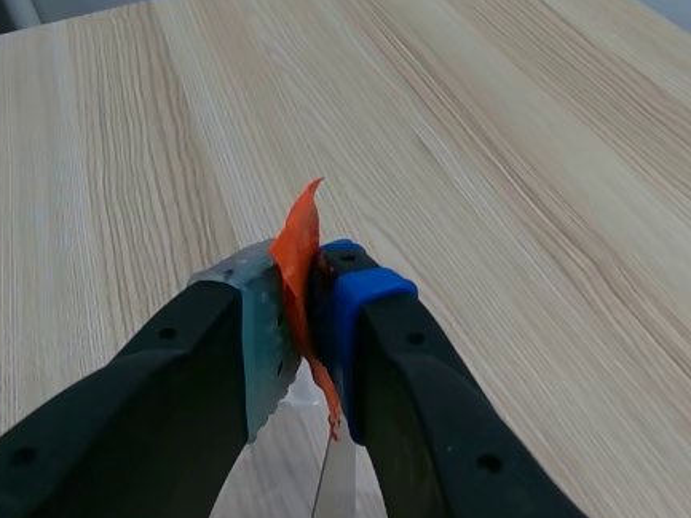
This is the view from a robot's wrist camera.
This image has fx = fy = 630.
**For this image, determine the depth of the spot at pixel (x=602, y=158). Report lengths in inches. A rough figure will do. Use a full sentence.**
From the lens, the spot at pixel (x=602, y=158) is about 16 inches away.

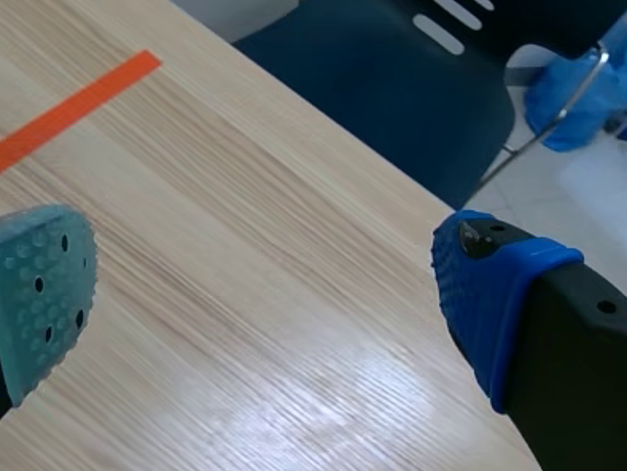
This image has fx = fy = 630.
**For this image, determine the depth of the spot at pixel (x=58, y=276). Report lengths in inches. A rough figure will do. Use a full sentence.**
From the lens, the spot at pixel (x=58, y=276) is about 5 inches away.

